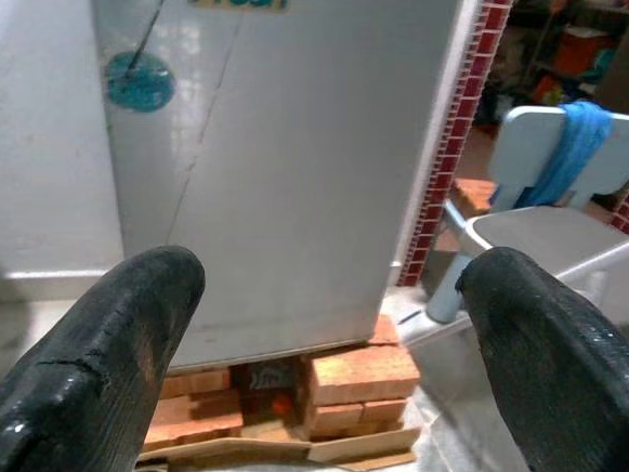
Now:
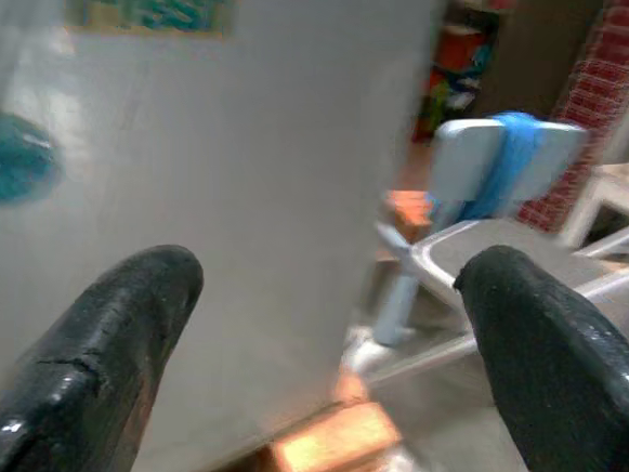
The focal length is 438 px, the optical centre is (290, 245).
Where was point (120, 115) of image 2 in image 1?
[215, 59]
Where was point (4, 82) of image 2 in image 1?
[149, 32]
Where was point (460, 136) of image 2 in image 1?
[517, 121]
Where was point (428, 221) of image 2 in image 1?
[488, 205]
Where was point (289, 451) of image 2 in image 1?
[321, 367]
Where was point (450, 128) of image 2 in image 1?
[512, 113]
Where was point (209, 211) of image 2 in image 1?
[270, 139]
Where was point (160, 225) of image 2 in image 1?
[234, 144]
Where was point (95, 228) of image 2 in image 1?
[191, 138]
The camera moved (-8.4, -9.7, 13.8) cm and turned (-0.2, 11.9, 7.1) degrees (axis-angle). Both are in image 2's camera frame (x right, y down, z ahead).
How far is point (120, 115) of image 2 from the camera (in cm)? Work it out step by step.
Same point in image 1: (215, 59)
Lens distortion: small
Corrected for the turn = (215, 59) rotated by (0.2, -11.9, -7.1) degrees = (92, 62)
Disparity in y = 62 - 115 = -53 px
Pixels from centre = 62 - 245 = -183 px
Depth = (focal length × move down - pixels from centre × move ahead) / disparity = (438 × (-9.7) - (-183) × 13.8) / (-53) = (-4248.6 - (-2525.4)) / (-53) = -1723.2 / (-53) = 32.5 cm
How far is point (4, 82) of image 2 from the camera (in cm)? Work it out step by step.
Same point in image 1: (149, 32)
Lens distortion: small
Corrected for the turn = (149, 32) rotated by (0.2, -11.9, -7.1) degrees = (10, 35)
Disparity in y = 35 - 82 = -47 px
Pixels from centre = 35 - 245 = -210 px
Depth = (focal length × move down - pixels from centre × move ahead) / disparity = (438 × (-9.7) - (-210) × 13.8) / (-47) = (-4248.6 - (-2898)) / (-47) = -1350.6 / (-47) = 28.7 cm
